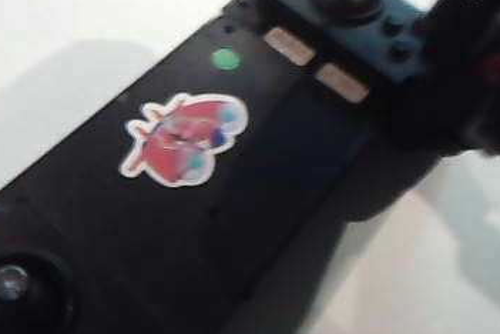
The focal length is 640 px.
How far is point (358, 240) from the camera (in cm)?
25.2
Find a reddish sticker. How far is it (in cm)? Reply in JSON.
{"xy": [183, 133], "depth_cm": 21.8}
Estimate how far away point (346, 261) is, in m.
0.247
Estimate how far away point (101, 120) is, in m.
0.215
